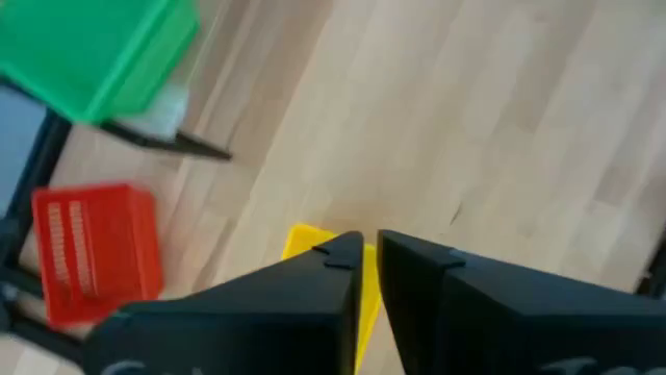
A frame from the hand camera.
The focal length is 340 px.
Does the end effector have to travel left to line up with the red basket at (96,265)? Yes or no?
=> Yes.
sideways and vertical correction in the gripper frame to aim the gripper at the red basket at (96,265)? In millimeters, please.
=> It's 306 mm left and 170 mm down in the gripper's frame.
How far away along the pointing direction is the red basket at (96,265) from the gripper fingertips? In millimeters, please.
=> 257 mm ahead.
